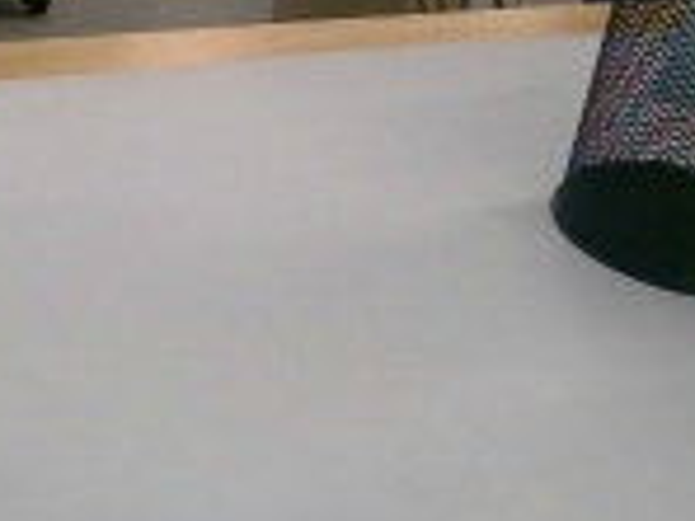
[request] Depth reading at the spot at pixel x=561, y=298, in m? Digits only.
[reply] 0.332
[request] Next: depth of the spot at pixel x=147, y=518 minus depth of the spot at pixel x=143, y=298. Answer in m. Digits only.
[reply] -0.069
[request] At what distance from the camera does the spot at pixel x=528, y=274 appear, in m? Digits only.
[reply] 0.342
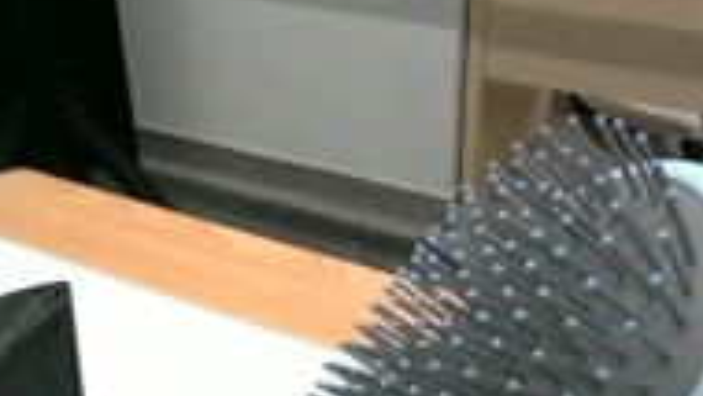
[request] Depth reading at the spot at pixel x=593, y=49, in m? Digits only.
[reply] 1.328
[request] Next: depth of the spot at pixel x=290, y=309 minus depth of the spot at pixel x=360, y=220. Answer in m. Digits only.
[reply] -1.196
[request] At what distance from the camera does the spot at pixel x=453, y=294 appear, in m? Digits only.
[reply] 0.155
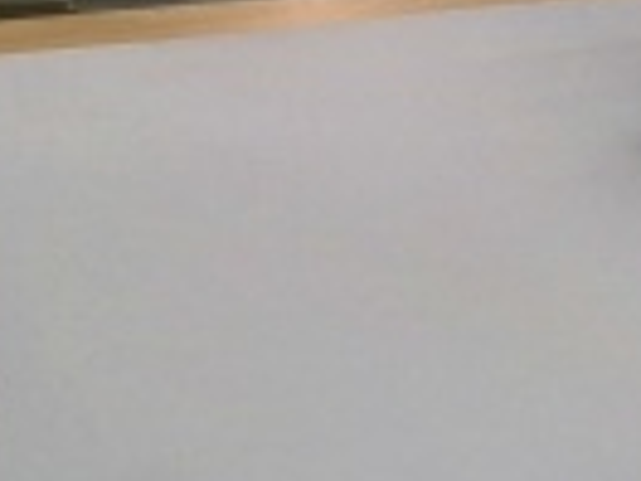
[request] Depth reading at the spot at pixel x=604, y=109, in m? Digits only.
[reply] 0.433
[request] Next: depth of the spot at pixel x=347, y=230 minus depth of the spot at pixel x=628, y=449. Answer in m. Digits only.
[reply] 0.080
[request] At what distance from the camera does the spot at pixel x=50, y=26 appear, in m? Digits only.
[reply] 0.534
